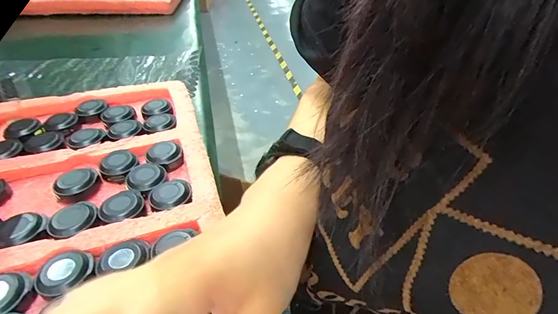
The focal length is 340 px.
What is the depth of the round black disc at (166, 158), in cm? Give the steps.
Opposite edges: (145, 156), (183, 156)
Physical span: about 3.1 cm
Span in the image = 183 - 145 = 38 px
Distance = focal length * physical span / span in the image = 340 * 3.1 / 38 = 27.7 cm
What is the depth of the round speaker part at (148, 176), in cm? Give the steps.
Opposite edges: (126, 177), (166, 176)
Physical span: about 3.1 cm
Span in the image = sqrt((166 - 126)^2 + (177 - 176)^2) = 40 px
Distance = focal length * physical span / span in the image = 340 * 3.1 / 40 = 26.4 cm
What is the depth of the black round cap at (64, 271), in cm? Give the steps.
Opposite edges: (35, 291), (91, 254)
Physical span: about 3.8 cm
Span in the image = sqrt((91 - 35)^2 + (291 - 254)^2) = 67 px
Distance = focal length * physical span / span in the image = 340 * 3.8 / 67 = 19.3 cm
